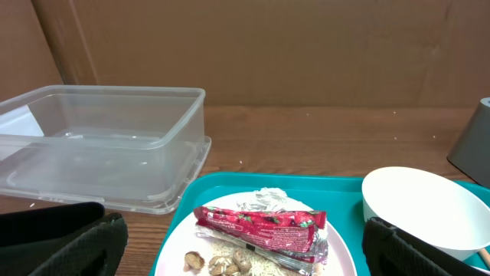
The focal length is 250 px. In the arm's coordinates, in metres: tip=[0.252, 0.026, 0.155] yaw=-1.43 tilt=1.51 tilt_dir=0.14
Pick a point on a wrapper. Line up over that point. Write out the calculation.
Wrapper: pixel (260, 225)
Spot straight below the gripper: below the image
Gap right in the image ~ 0.013 m
Gap up in the image ~ 0.102 m
Image right, in the arm's axes = (cos(yaw), sin(yaw)) = (cos(-1.43), sin(-1.43)) = (0.140, -0.990)
Image up, in the arm's axes = (-sin(yaw), cos(yaw)) = (0.990, 0.140)
Move = gap right * image right + gap up * image up = 0.013 * (0.140, -0.990) + 0.102 * (0.990, 0.140) = (0.103, 0.001) m
Target = tip + move = (0.252, 0.026) + (0.103, 0.001) = (0.355, 0.027) m
Length of the move = sqrt(0.103**2 + 0.001**2) = 0.103 m
Lined up before the move (within 0.02 m)? 0.103 >= 0.02, so no
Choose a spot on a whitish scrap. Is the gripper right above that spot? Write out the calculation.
Whitish scrap: pixel (260, 200)
Spot straight below the gripper: below the image
Gap right in the image ~ 0.016 m
Gap up in the image ~ 0.145 m
Image right, in the arm's axes = (cos(yaw), sin(yaw)) = (cos(-1.43), sin(-1.43)) = (0.140, -0.990)
Image up, in the arm's axes = (-sin(yaw), cos(yaw)) = (0.990, 0.140)
Move = gap right * image right + gap up * image up = 0.016 * (0.140, -0.990) + 0.145 * (0.990, 0.140) = (0.146, 0.004) m
Target = tip + move = (0.252, 0.026) + (0.146, 0.004) = (0.398, 0.030) m
Length of the move = sqrt(0.146**2 + 0.004**2) = 0.146 m
Lined up (within 0.02 m)? 0.146 >= 0.02, so no
